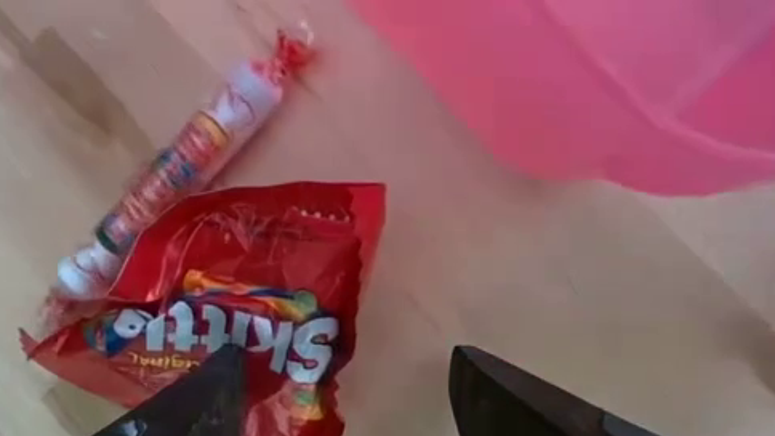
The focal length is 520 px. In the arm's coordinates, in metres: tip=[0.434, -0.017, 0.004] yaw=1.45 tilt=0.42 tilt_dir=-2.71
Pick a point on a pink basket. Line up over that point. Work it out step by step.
Pink basket: pixel (634, 80)
Where the gripper would land: (367, 367)
Offset right in the picture ≈ 0.055 m
Offset up in the picture ≈ 0.061 m
Picture right, in the arm's axes = (cos(yaw), sin(yaw)) = (cos(1.45), sin(1.45)) = (0.121, 0.993)
Picture up, in the arm's axes = (-sin(yaw), cos(yaw)) = (-0.993, 0.121)
Move = offset right * picture right + offset up * picture up = 0.055 * (0.121, 0.993) + 0.061 * (-0.993, 0.121) = (-0.054, 0.062) m
Goal = tip + move = (0.434, -0.017) + (-0.054, 0.062) = (0.380, 0.045) m
Length of the move = sqrt((-0.054)^2 + 0.062^2) = 0.082 m
Lined up to begin with (within 0.02 m)? 0.082 >= 0.02, so no
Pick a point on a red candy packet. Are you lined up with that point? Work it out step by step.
Red candy packet: pixel (236, 327)
Where the gripper would land: (367, 367)
Offset right in the picture ≈ -0.023 m
Offset up in the picture ≈ 0.010 m
Picture right, in the arm's axes = (cos(yaw), sin(yaw)) = (cos(1.45), sin(1.45)) = (0.121, 0.993)
Picture up, in the arm's axes = (-sin(yaw), cos(yaw)) = (-0.993, 0.121)
Move = offset right * picture right + offset up * picture up = -0.023 * (0.121, 0.993) + 0.010 * (-0.993, 0.121) = (-0.013, -0.022) m
Goal = tip + move = (0.434, -0.017) + (-0.013, -0.022) = (0.421, -0.039) m
Length of the move = sqrt((-0.013)^2 + (-0.022)^2) = 0.026 m
Lined up (within 0.02 m)? 0.026 >= 0.02, so no
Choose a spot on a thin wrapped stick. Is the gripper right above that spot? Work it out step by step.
Thin wrapped stick: pixel (178, 153)
Where the gripper would land: (367, 367)
Offset right in the picture ≈ -0.040 m
Offset up in the picture ≈ 0.048 m
Picture right, in the arm's axes = (cos(yaw), sin(yaw)) = (cos(1.45), sin(1.45)) = (0.121, 0.993)
Picture up, in the arm's axes = (-sin(yaw), cos(yaw)) = (-0.993, 0.121)
Move = offset right * picture right + offset up * picture up = -0.040 * (0.121, 0.993) + 0.048 * (-0.993, 0.121) = (-0.053, -0.034) m
Goal = tip + move = (0.434, -0.017) + (-0.053, -0.034) = (0.381, -0.051) m
Length of the move = sqrt((-0.053)^2 + (-0.034)^2) = 0.063 m
Lined up (within 0.02 m)? 0.063 >= 0.02, so no
